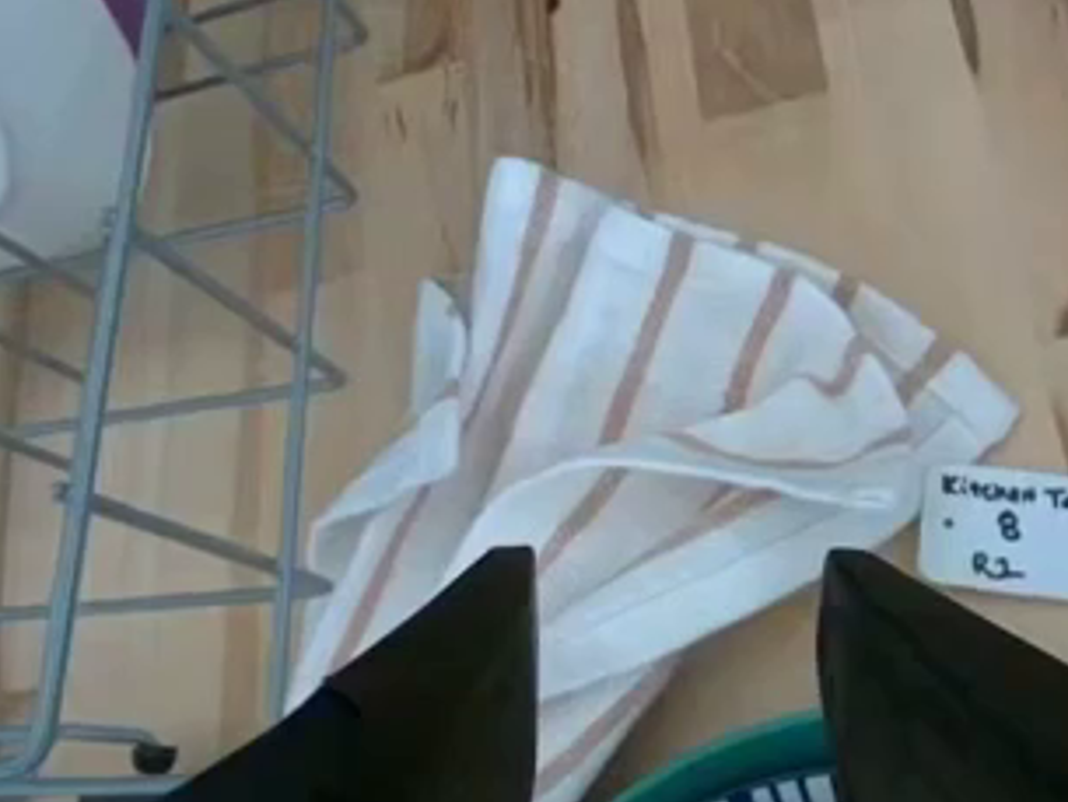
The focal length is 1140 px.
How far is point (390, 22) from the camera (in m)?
0.46
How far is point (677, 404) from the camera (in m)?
0.34
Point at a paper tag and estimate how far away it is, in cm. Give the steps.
Position in the image: (1013, 537)
Edge pixels: (1012, 592), (1026, 474)
Span in pixels = sqrt((1026 - 1012)^2 + (592 - 474)^2) = 119 px
Real span ≈ 3.4 cm
Distance from the camera = focal length * real span / span in pixels = 1140 * 3.4 / 119 = 32.6 cm
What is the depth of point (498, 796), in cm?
8.3
